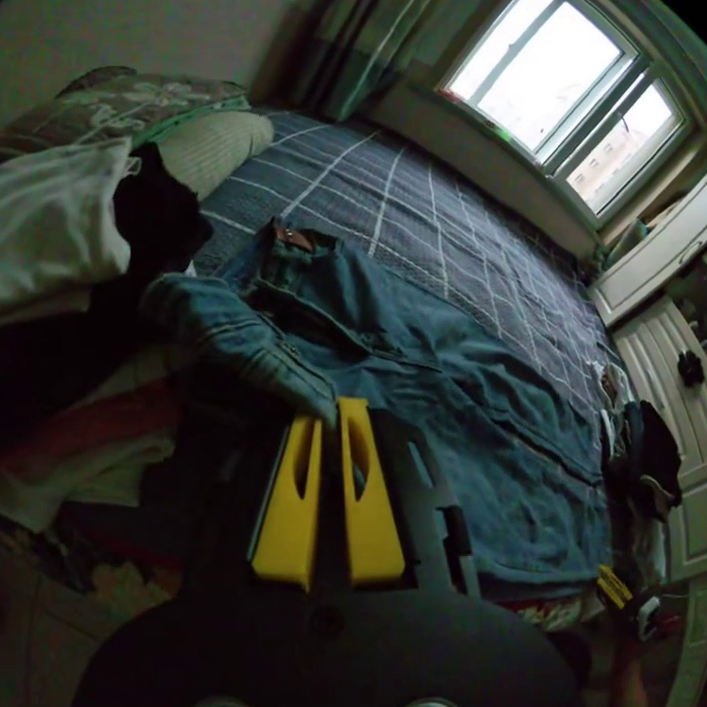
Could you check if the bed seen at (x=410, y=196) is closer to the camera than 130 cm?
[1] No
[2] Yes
2
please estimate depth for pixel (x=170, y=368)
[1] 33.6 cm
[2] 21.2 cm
2
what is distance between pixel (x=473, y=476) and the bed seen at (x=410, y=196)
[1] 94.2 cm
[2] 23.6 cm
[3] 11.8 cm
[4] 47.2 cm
1
